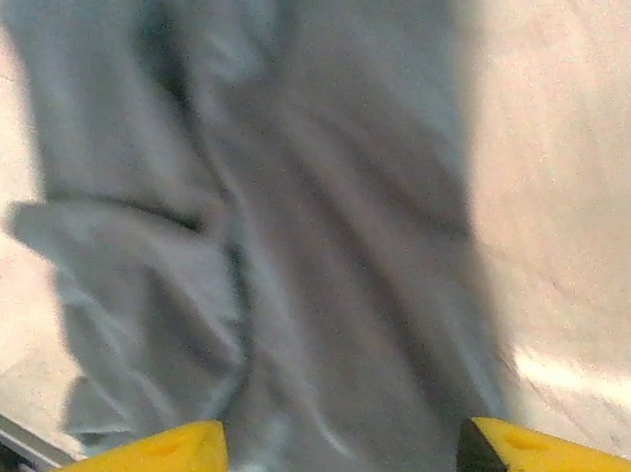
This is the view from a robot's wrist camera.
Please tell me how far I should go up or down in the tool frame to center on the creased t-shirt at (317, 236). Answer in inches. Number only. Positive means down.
-0.3
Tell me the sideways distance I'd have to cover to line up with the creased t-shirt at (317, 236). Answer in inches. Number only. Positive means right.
-0.3
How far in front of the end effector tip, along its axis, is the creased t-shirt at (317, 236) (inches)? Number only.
3.2
